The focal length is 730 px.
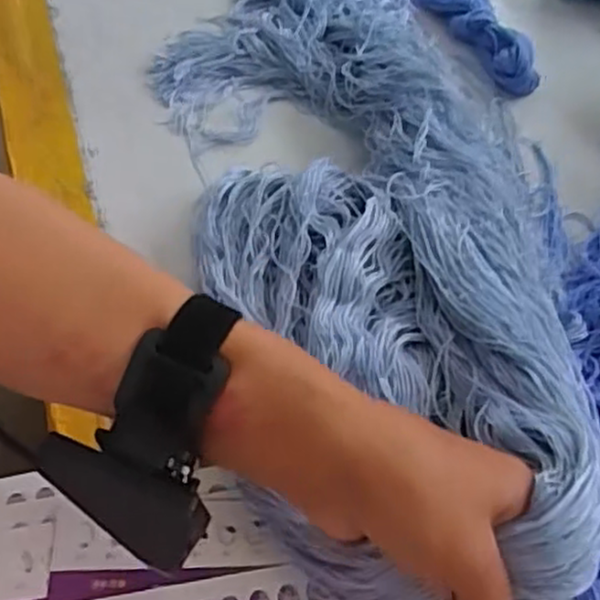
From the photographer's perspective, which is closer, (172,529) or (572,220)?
(172,529)

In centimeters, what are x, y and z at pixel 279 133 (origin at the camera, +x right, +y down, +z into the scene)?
(-1.5, -12.1, 52.1)

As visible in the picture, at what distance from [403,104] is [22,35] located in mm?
309

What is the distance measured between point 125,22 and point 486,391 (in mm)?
427

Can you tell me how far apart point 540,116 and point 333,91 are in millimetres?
157

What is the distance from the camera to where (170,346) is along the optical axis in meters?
0.28

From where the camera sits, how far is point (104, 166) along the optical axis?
50.1cm

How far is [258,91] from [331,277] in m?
0.21

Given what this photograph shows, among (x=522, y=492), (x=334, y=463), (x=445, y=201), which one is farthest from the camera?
(x=445, y=201)

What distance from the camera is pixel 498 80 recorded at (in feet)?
1.81

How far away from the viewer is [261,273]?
0.42 meters

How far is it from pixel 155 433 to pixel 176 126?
292mm

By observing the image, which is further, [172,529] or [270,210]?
[270,210]

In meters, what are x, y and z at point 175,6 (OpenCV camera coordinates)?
(-0.106, -0.248, 0.608)

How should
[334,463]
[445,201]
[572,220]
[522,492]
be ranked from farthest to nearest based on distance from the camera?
[572,220]
[445,201]
[522,492]
[334,463]

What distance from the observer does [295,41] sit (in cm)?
55.1

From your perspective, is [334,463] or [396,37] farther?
[396,37]

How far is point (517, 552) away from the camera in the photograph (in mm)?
288

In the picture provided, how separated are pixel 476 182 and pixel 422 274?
72 mm

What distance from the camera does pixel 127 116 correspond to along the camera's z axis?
1.696ft

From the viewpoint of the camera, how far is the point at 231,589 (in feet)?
1.11

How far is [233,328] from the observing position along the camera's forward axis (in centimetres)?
28.6

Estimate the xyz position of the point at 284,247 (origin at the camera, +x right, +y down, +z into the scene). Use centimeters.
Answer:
(-0.9, -3.1, 41.5)
